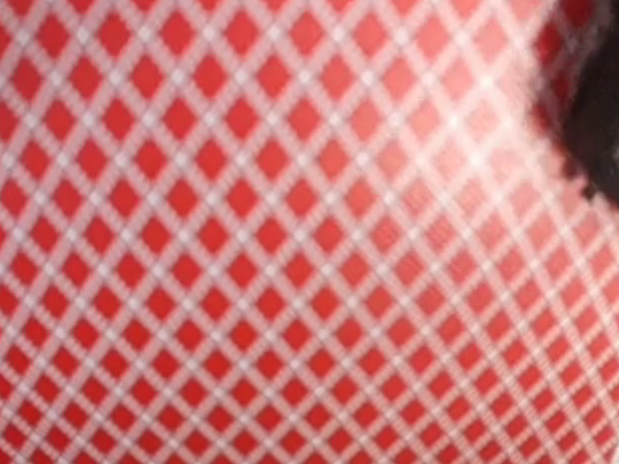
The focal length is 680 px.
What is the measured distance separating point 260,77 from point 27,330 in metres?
0.025

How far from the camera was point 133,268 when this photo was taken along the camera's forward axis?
4.6 cm

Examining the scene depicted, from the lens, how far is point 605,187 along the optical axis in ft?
0.135

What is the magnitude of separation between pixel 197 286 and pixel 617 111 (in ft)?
0.099

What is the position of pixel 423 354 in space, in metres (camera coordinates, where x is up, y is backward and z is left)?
(-0.010, -0.052, -0.009)

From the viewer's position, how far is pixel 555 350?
0.176 feet

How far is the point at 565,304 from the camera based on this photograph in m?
0.052

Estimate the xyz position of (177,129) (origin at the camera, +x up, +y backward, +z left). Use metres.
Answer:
(0.007, -0.043, 0.008)

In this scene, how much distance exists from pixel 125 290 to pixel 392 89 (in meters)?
0.023

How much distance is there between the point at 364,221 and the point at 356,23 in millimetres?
14

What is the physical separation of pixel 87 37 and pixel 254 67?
11mm

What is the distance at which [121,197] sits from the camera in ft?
0.145

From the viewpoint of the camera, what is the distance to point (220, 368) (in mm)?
50

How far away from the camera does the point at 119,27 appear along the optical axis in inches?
1.55

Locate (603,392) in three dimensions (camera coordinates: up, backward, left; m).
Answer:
(-0.015, -0.057, -0.027)

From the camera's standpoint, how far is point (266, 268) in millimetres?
47

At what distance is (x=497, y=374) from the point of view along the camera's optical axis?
5.4cm
